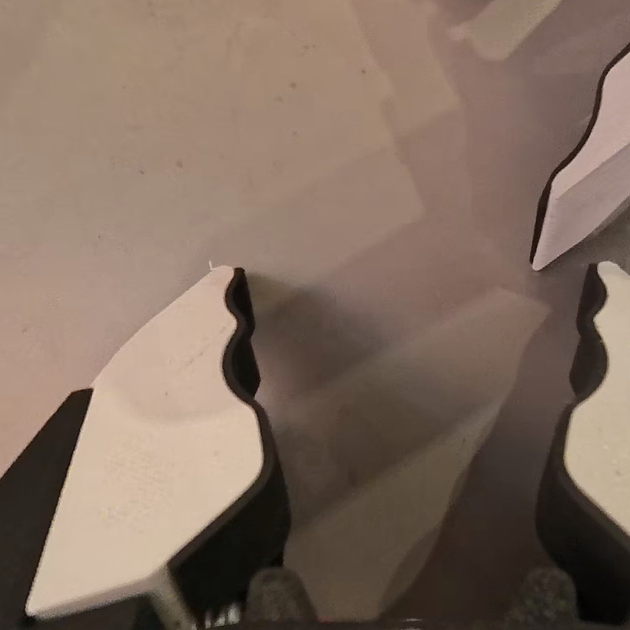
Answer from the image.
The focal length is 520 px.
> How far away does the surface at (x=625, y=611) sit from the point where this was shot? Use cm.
5.9
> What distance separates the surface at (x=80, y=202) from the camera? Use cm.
16.2
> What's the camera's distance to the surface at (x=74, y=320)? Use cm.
15.7
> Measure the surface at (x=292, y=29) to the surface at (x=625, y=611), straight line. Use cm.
16.2
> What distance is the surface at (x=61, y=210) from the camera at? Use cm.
16.2
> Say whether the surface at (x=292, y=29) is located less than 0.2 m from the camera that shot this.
Yes.
